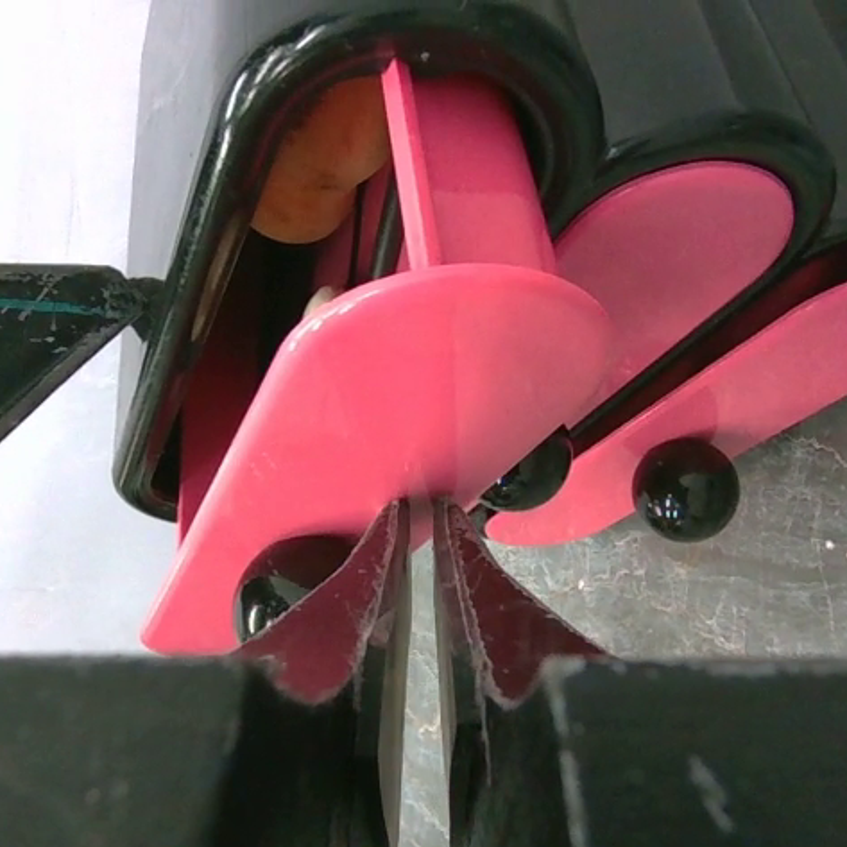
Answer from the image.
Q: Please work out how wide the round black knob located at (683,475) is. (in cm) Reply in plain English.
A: Width-wise, the round black knob located at (683,475) comes in at 2.9 cm.
